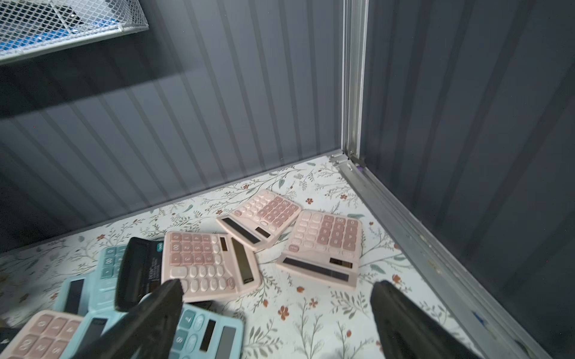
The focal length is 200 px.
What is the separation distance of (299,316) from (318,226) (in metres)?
0.147

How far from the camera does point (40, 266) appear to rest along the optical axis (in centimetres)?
45.1

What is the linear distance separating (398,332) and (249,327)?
0.943 feet

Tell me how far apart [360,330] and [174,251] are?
0.295 m

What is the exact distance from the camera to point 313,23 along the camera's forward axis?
0.403 m

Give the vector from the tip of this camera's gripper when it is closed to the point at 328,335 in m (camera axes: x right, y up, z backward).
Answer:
(0.067, -0.154, -0.181)

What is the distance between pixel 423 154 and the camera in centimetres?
34.7

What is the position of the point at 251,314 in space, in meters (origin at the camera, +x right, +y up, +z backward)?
(-0.043, -0.202, -0.314)

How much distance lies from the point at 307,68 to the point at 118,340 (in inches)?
19.02

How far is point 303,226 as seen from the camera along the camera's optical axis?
0.405 meters

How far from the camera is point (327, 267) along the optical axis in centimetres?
31.9

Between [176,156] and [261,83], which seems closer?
[261,83]

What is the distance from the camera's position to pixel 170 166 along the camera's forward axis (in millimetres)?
507

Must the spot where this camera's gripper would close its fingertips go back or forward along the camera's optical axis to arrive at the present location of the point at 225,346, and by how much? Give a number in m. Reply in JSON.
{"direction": "forward", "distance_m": 0.178}

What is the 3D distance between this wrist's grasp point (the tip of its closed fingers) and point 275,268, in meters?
0.290

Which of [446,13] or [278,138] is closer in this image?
[446,13]

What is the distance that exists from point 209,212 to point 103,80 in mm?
323

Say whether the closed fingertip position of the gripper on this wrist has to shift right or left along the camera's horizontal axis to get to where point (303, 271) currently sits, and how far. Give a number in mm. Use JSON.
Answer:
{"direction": "right", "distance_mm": 36}

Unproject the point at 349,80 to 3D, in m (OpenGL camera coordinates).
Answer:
(0.167, 0.209, -0.474)

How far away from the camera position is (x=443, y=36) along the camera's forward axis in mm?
266

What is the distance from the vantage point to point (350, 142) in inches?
21.91

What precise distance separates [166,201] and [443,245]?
2.096 ft

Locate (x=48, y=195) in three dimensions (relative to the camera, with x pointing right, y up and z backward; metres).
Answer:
(-0.556, -0.046, -0.488)

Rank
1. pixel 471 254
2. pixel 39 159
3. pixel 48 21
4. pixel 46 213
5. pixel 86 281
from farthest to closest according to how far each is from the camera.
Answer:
1. pixel 46 213
2. pixel 39 159
3. pixel 86 281
4. pixel 471 254
5. pixel 48 21

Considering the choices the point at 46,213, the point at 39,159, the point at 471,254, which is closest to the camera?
the point at 471,254

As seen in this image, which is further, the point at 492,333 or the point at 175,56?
the point at 175,56

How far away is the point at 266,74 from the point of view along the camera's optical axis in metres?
0.436
